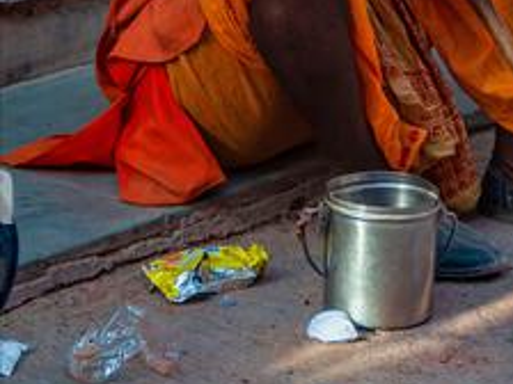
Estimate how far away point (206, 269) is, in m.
4.531
